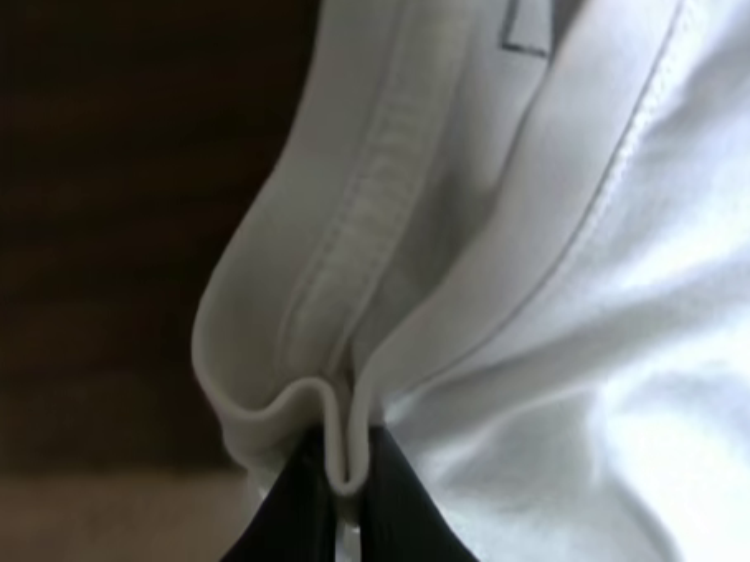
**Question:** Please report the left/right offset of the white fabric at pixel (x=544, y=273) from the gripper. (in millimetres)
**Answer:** right by 34

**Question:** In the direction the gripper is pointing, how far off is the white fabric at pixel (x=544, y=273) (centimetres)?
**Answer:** 1.0

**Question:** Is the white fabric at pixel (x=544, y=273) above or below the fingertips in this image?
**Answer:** above

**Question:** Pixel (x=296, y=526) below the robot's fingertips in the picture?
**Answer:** yes

